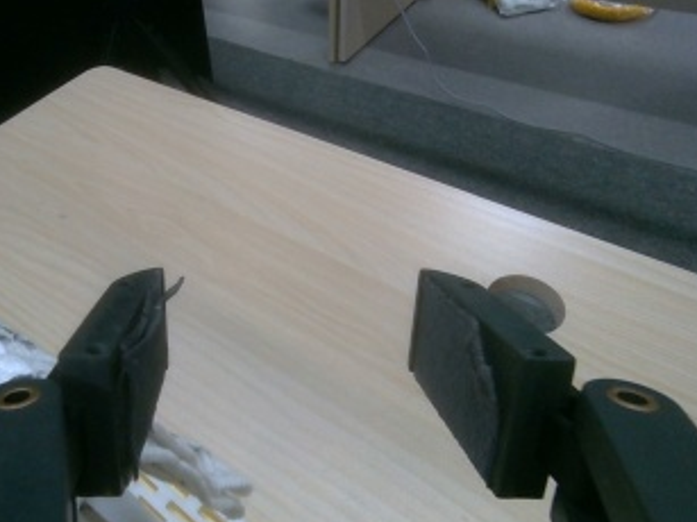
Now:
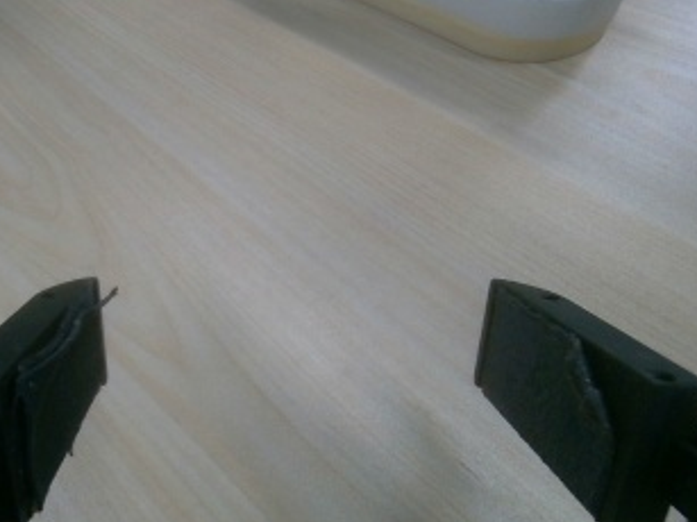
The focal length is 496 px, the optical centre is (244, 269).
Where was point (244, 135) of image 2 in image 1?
out of view
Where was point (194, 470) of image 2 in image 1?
out of view
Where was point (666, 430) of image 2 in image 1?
on the gripper
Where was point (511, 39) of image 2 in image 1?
out of view
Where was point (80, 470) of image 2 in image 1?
out of view
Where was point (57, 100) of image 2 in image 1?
out of view
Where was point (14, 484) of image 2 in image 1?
on the gripper
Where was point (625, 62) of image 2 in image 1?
out of view
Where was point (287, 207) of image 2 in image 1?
out of view
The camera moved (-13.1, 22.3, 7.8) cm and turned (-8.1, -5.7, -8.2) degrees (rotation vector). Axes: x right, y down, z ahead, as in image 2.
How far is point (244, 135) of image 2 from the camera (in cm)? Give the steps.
Same point in image 1: out of view, so can't triangulate
Estimated depth ≈ 18.5 cm
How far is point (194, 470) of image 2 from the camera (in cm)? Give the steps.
Same point in image 1: out of view, so can't triangulate
Estimated depth ≈ 12.5 cm
